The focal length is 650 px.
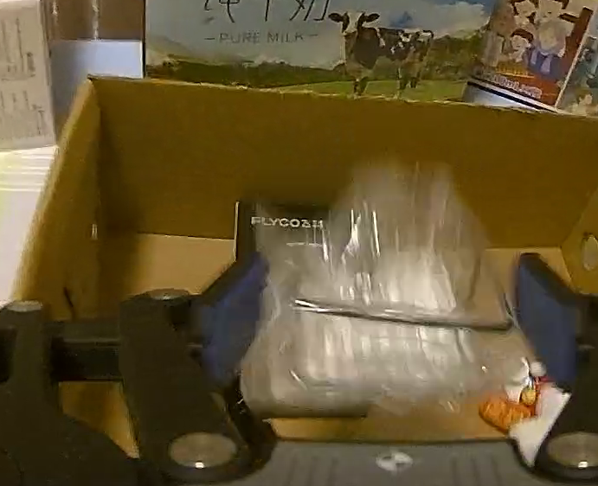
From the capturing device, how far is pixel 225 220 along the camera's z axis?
41.4 centimetres

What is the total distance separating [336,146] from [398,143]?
0.119 ft

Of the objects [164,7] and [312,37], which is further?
[312,37]

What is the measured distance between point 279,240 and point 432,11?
0.217m

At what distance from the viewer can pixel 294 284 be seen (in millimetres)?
361

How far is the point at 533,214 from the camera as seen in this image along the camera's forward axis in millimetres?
421

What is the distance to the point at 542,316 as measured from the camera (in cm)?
11.0

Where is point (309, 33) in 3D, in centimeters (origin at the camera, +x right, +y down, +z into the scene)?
(0.6, -14.9, 44.4)

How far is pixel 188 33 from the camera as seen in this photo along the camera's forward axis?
420 millimetres

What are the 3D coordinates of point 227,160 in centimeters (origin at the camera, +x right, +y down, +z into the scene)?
(-4.2, -4.7, 37.4)

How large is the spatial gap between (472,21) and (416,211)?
190mm

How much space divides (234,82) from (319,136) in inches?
5.10

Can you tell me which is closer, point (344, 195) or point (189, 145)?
point (189, 145)

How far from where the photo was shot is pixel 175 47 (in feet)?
1.399

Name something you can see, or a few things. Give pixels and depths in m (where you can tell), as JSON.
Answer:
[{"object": "colourful snack packet", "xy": [511, 411], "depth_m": 0.338}, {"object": "clear plastic packet", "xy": [393, 278]}, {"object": "open cardboard box", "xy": [324, 131], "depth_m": 0.360}, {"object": "black Flyco box", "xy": [280, 231], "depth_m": 0.383}]

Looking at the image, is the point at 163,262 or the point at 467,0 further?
the point at 467,0

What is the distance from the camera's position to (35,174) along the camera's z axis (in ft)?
1.466

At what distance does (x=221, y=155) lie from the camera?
37.1cm
